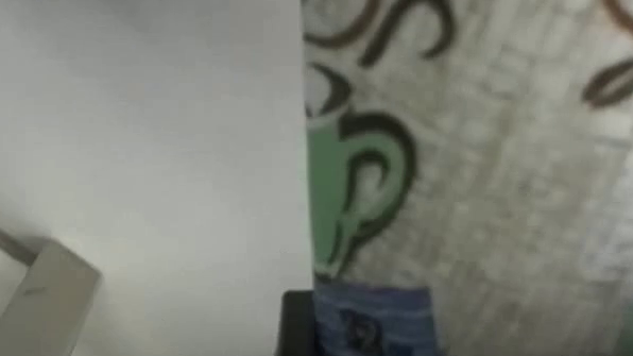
Let me know whether the cup near (537, 112) is farther from the camera than 40mm. Reply YES or NO. YES
distance from camera to point (151, 50) in millimeters? about 240mm
Report the depth value at point (297, 155). Answer in millimeters. about 256mm
